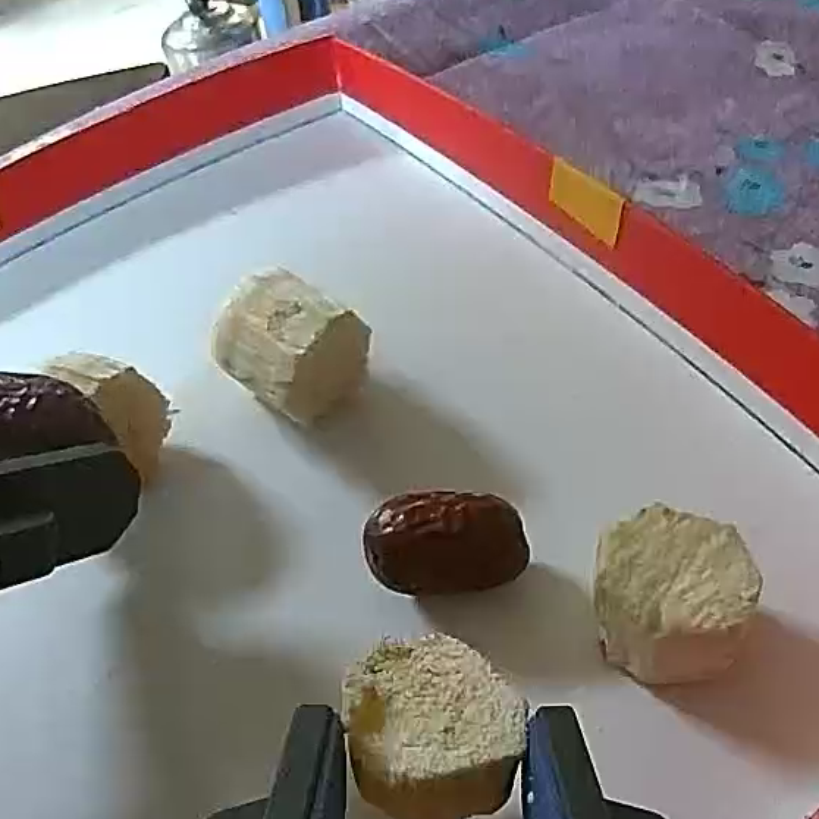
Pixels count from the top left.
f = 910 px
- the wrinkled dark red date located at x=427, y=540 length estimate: 28 millimeters
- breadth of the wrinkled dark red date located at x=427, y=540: 18 millimeters
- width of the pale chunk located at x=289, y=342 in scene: 33 millimeters
